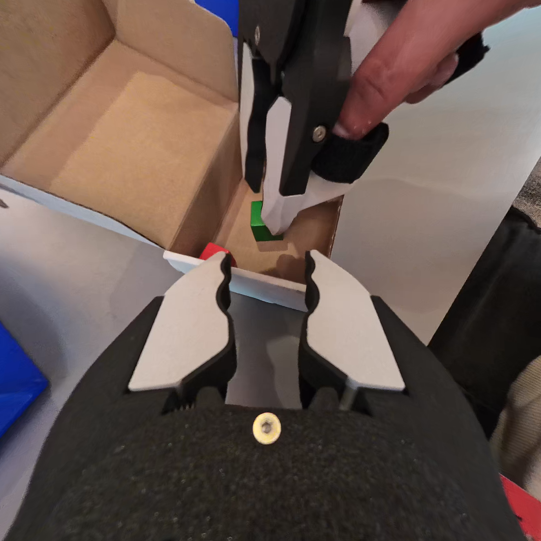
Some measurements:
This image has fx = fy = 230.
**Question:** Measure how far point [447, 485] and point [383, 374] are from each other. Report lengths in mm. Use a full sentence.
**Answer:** The 3D distance between point [447, 485] and point [383, 374] comes to 24 mm.

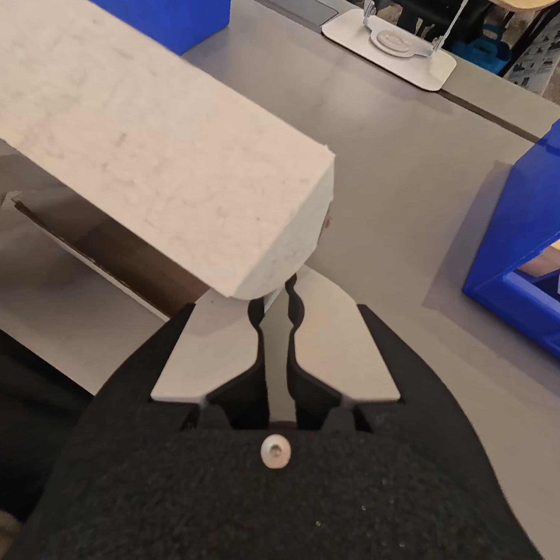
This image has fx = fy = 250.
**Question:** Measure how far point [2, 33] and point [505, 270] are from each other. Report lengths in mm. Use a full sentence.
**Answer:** The 3D distance between point [2, 33] and point [505, 270] comes to 282 mm.

